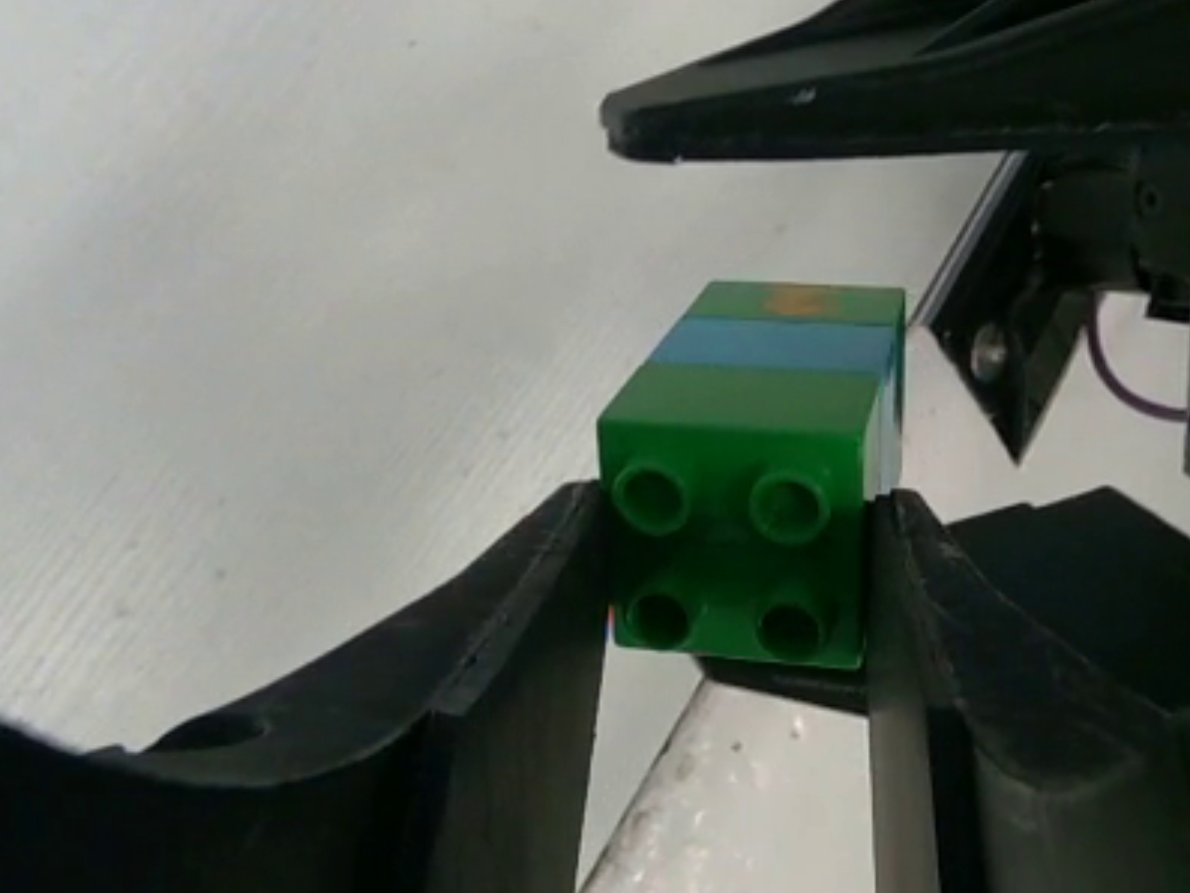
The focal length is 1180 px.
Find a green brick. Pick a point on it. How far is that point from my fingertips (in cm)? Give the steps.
Where the fingertips would meet: pixel (726, 515), depth ≈ 14.9 cm
Green brick: pixel (744, 474), depth ≈ 13.6 cm
Forward = object depth - fingertip depth = 13.6 - 14.9 = -1.3 cm
Right of the fingertips ≈ 0.3 cm
Down from the fingertips ≈ -0.6 cm
Straight-line distance = √(forward² + right² + down²) = √((-1.3)² + 0.3² + (-0.6)²) = 1.5 cm
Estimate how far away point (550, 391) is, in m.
0.385
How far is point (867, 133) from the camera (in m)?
0.122
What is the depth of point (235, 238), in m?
0.302
